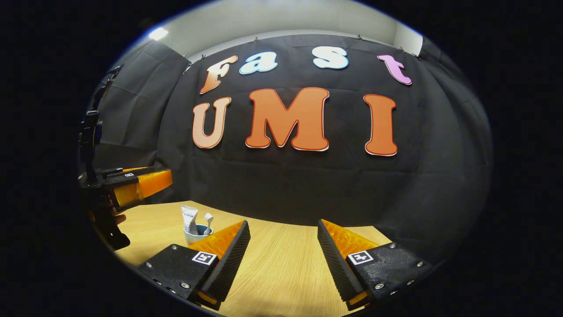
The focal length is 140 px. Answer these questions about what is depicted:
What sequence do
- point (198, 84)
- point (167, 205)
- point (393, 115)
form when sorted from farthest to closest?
1. point (198, 84)
2. point (167, 205)
3. point (393, 115)

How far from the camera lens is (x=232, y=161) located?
654mm

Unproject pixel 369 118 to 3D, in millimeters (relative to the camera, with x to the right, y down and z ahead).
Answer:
(349, -199, 464)

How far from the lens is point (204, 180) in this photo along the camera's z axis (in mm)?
725

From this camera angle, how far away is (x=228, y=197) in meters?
0.678

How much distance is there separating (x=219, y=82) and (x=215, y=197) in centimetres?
78.8

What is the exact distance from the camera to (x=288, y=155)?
0.572 m

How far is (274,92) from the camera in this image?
570 mm

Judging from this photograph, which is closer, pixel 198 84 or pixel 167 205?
pixel 167 205

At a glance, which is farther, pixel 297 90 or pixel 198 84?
pixel 198 84

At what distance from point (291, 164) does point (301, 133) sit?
14.9 centimetres

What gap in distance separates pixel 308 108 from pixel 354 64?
1.261 ft

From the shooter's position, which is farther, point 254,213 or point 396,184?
point 254,213

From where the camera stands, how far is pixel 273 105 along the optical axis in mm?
573

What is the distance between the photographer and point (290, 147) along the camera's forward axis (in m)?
0.566

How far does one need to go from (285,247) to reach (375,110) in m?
0.671

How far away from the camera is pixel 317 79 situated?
51.2cm

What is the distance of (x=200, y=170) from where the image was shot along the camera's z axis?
0.734 m

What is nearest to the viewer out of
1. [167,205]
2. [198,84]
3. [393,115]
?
[393,115]

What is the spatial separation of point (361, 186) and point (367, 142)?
0.652 feet

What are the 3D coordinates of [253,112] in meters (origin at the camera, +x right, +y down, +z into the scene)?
(-0.134, -0.259, 0.607)

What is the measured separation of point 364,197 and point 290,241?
1.154ft

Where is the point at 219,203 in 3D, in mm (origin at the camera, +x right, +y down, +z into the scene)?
(-352, 256, 701)
